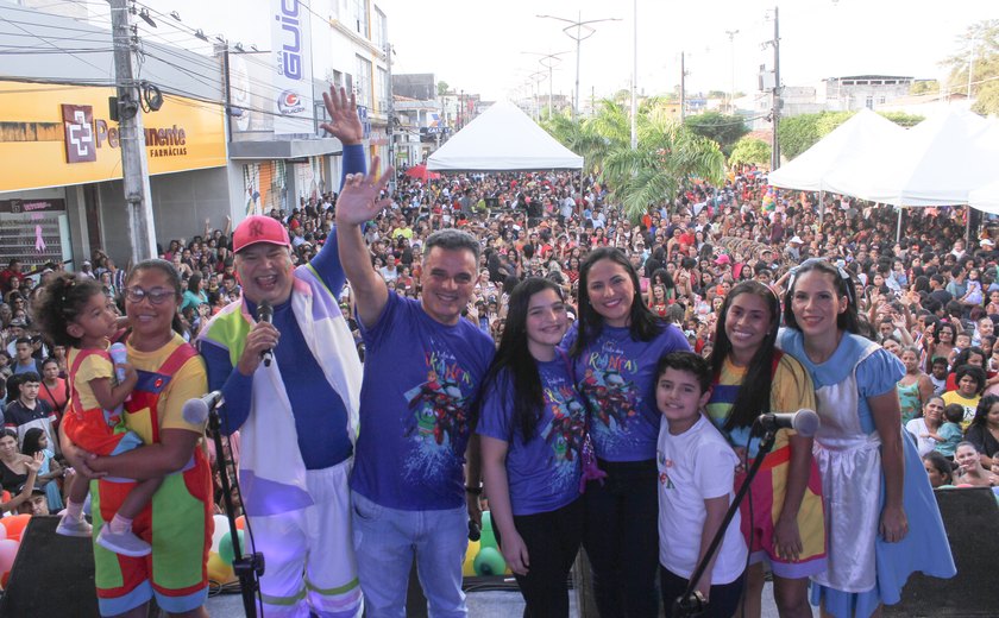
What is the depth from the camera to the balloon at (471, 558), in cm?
404.7
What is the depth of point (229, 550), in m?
3.854
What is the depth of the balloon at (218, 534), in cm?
414.1
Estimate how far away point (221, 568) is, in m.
3.891
